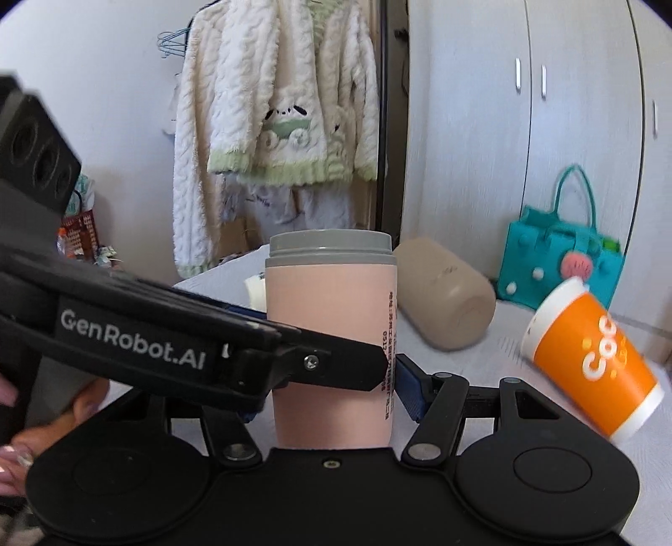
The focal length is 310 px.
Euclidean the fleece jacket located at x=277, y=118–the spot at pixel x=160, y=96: 89.3 centimeters
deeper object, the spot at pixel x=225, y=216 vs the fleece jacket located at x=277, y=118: the spot at pixel x=225, y=216
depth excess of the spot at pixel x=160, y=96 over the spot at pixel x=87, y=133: 18.1 centimeters
